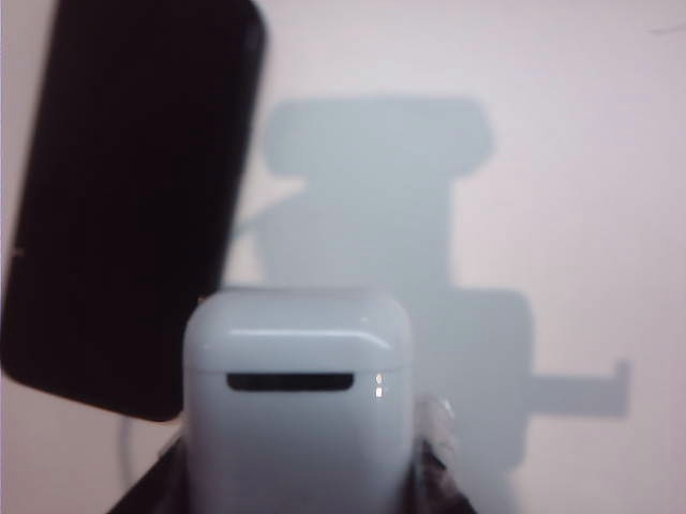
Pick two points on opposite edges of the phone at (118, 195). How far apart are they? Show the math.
Physical size ≈ 8.0 cm
Edges: (26, 178), (230, 216)
Apparent size = sqrt((230 - 26)^2 + (216 - 178)^2) = 208 px
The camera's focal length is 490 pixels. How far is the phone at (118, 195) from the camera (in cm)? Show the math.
Depth = focal length * physical size / apparent size = 490 * 8.0 / 208 = 18.8 cm
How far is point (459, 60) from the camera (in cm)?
18.1
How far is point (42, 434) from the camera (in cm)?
19.6
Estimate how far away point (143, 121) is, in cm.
18.0
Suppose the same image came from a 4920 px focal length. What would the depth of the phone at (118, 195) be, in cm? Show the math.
Depth = focal length * physical size / apparent size = 4920 * 8.0 / 208 = 189.2 cm
